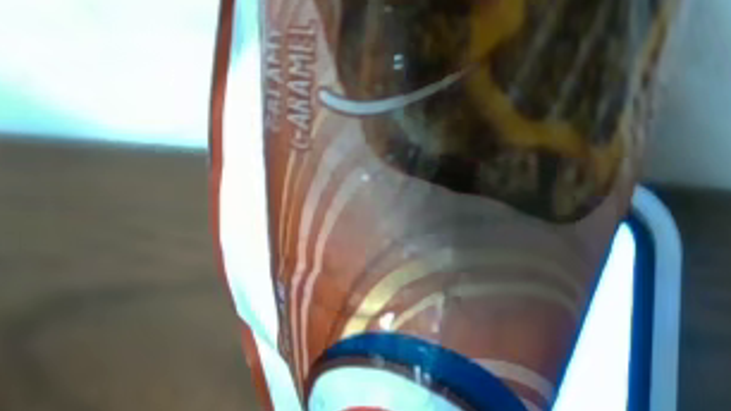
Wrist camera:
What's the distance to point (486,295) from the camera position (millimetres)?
64 mm

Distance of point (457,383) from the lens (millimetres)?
63 mm

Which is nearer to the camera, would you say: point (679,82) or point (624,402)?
point (624,402)

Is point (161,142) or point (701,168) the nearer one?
point (701,168)

